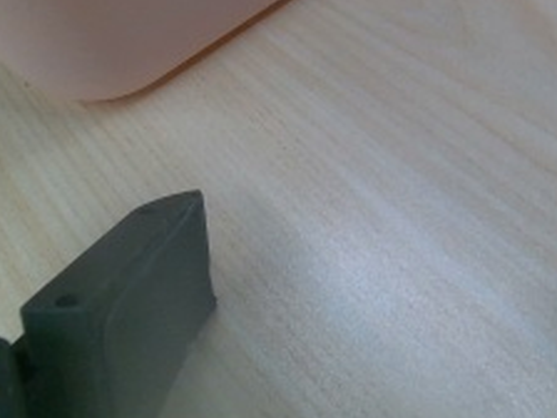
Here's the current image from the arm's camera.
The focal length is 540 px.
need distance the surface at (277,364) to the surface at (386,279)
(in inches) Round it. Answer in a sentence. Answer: A straight line from the surface at (277,364) to the surface at (386,279) would be 1 inch long.
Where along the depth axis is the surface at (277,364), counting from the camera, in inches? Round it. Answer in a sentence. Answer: As far as I can tell, the surface at (277,364) is 4 inches from the camera.
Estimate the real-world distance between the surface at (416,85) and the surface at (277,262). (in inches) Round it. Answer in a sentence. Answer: The distance of the surface at (416,85) from the surface at (277,262) is about 2 inches.
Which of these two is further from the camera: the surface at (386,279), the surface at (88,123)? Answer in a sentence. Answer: Of the surface at (386,279) and the surface at (88,123), the one with the larger depth is the surface at (88,123).
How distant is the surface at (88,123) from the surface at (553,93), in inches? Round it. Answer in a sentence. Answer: A string stretched from the surface at (553,93) to the surface at (88,123) would measure 4 inches.
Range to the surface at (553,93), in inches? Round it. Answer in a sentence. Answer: The surface at (553,93) is at a depth of 5 inches.
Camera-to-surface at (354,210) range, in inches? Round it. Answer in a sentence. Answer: Along the camera's viewing axis, the surface at (354,210) is 4 inches out.
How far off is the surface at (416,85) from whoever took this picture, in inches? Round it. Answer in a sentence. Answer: The surface at (416,85) sits 5 inches from the camera.
